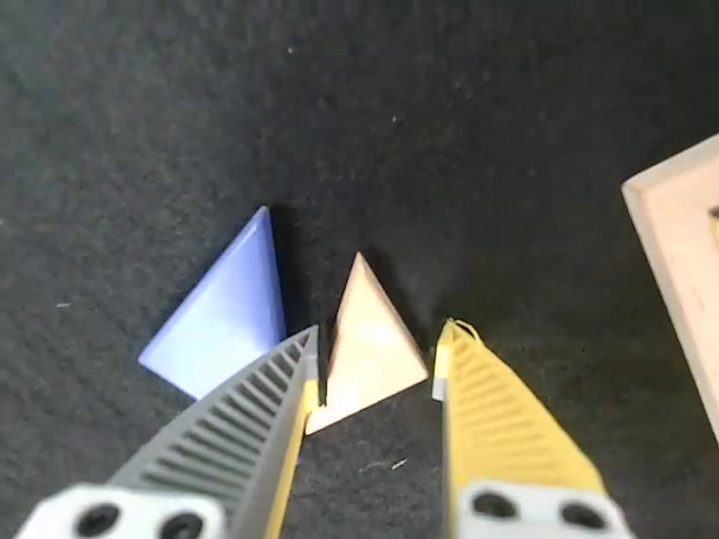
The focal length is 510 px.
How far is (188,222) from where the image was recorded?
10.9 cm

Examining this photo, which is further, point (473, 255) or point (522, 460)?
point (473, 255)

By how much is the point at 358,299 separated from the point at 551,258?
42 millimetres

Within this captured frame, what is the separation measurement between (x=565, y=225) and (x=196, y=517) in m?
0.087

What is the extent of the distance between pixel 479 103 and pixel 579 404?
0.254 feet

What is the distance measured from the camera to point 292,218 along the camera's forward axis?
0.354 ft

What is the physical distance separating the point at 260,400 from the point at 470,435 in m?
0.039

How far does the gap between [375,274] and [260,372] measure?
3.2 centimetres

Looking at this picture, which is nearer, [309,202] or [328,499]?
[309,202]

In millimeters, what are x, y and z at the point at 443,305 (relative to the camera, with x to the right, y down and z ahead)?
(22, 10, 116)

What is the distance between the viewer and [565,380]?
0.123 m

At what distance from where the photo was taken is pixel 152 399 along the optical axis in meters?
0.128

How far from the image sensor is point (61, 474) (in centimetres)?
14.0

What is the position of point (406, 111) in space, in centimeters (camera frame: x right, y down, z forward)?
(1.1, -2.9, 9.8)

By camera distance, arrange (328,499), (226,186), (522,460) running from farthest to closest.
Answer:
(328,499) > (226,186) > (522,460)

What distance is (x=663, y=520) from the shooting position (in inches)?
5.56

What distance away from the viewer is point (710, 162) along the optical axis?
0.311ft

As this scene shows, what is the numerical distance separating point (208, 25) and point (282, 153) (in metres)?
0.026

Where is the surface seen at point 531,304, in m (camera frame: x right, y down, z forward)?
(0.041, 0.009, 0.115)

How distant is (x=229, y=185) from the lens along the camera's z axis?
10.5 centimetres

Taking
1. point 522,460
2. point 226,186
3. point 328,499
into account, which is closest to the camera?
point 522,460

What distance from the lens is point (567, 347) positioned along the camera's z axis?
119 millimetres
